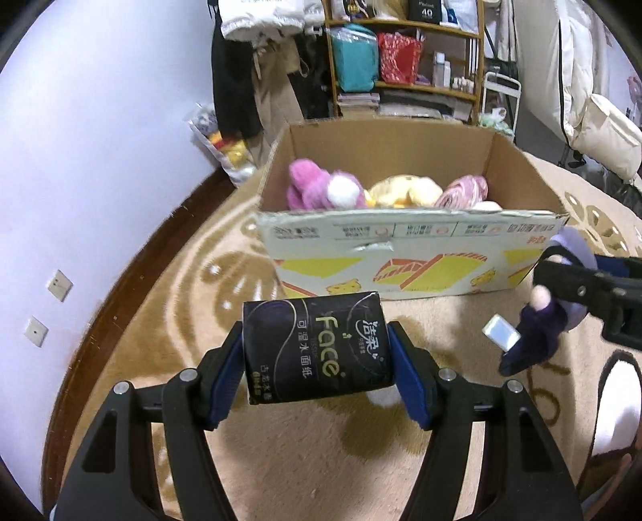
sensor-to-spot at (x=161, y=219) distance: 94.4 centimeters
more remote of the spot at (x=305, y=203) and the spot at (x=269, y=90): The spot at (x=269, y=90)
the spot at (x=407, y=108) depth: 96.2 centimeters
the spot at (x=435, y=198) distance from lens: 19.5 centimeters
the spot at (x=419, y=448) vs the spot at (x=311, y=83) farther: The spot at (x=311, y=83)
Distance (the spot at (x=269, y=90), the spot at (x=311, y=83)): 24.6 centimeters
